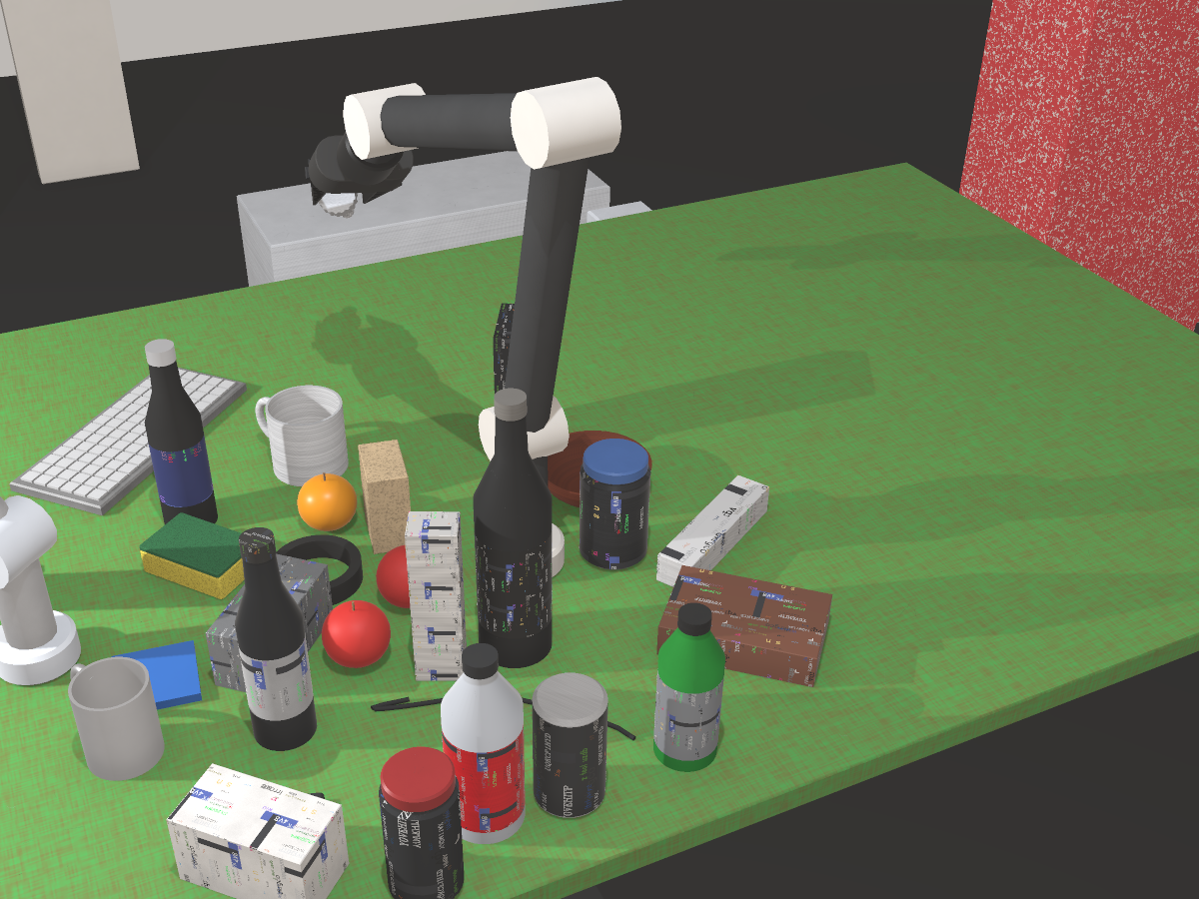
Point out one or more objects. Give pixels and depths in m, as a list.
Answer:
- keyboard (116, 447): 1.686 m
- box (258, 838): 1.119 m

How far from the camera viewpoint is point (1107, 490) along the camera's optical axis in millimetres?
1676

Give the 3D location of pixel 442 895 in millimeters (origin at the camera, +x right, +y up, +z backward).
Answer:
(-131, -370, -1144)

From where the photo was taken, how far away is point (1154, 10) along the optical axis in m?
3.015

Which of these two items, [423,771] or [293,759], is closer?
[423,771]

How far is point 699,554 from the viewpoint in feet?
4.917

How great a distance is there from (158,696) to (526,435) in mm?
447

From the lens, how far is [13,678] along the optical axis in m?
1.358

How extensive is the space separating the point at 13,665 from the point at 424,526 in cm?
43.6

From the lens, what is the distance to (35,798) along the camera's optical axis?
1.247 metres

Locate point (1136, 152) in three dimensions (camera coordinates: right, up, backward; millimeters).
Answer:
(1256, 695, -3223)

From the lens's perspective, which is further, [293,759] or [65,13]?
[65,13]

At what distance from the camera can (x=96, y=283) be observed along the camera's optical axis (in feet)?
12.669

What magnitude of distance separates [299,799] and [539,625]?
0.318m

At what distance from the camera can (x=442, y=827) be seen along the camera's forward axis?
1.100 meters

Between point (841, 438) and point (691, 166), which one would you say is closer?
point (841, 438)

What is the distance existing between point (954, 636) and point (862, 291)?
78.5 cm

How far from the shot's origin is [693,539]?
4.988 ft
